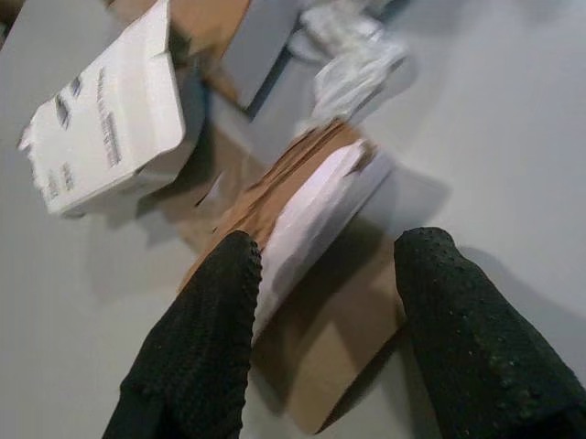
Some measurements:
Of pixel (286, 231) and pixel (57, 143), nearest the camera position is pixel (286, 231).
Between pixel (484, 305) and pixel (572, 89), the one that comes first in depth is pixel (484, 305).
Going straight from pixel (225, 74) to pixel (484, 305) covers 0.132 m.
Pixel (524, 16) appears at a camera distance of 0.106 m.
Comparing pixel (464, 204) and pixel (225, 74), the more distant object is pixel (225, 74).
